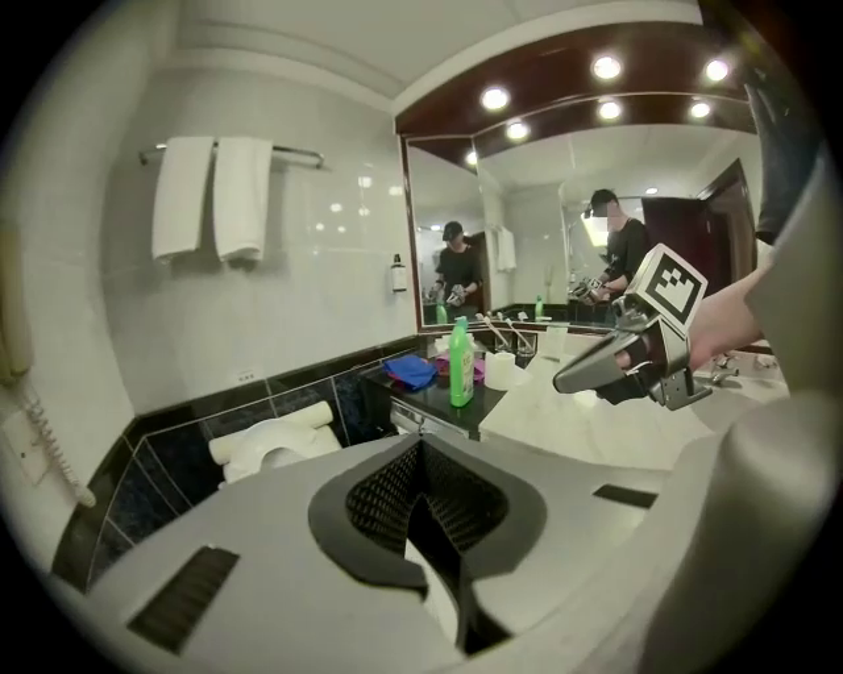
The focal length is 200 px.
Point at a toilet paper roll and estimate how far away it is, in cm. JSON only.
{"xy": [498, 363], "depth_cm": 56.6}
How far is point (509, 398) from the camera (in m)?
0.524
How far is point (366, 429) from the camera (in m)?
0.826
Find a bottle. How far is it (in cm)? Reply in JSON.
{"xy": [461, 352], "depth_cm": 48.6}
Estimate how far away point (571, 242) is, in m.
1.800
